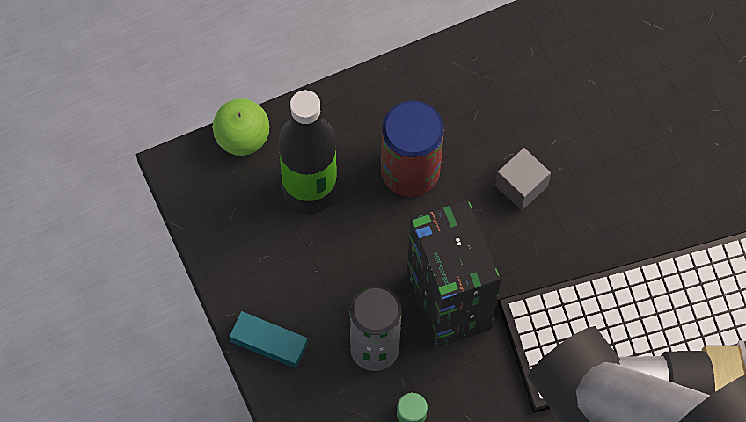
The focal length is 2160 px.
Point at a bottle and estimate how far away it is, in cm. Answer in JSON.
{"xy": [308, 156], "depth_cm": 224.5}
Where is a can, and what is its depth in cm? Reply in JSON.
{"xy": [375, 328], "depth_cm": 219.5}
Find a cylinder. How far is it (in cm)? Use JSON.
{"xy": [412, 408], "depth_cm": 227.4}
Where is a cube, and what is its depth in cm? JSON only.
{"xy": [522, 178], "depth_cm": 235.7}
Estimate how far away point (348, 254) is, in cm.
236.7
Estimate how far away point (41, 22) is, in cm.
313.6
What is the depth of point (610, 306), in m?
2.33
